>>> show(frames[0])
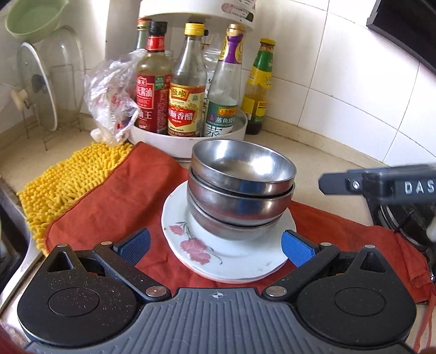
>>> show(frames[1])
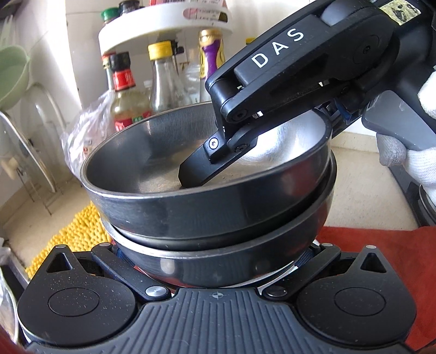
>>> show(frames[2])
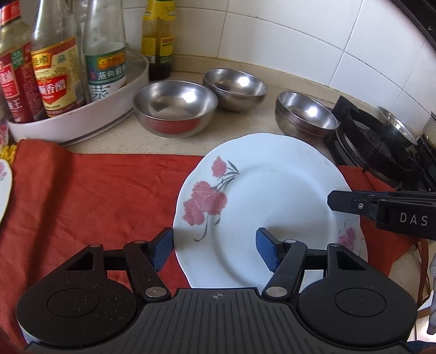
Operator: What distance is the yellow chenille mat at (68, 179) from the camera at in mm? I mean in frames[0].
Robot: 286 millimetres from the camera.
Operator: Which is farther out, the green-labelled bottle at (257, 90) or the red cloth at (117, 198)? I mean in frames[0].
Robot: It's the green-labelled bottle.
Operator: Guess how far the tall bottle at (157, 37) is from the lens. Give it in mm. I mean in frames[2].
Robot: It's about 307 millimetres away.
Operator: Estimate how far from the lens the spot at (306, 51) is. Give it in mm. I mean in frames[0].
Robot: It's about 447 millimetres away.
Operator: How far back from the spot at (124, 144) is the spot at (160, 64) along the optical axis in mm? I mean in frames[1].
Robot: Approximately 133 millimetres.
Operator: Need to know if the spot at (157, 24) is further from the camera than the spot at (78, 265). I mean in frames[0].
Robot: yes
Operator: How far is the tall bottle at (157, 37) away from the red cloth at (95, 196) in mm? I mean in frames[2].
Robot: Roughly 308 millimetres in a straight line.
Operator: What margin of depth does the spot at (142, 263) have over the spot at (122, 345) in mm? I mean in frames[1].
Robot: I'd say 40 millimetres.
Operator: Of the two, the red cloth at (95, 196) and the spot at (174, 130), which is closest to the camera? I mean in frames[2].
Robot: The red cloth at (95, 196) is closest.
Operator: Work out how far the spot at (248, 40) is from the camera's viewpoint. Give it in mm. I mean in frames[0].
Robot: Roughly 490 millimetres from the viewpoint.
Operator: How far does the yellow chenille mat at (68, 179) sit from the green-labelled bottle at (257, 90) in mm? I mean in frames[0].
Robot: Roughly 489 millimetres.
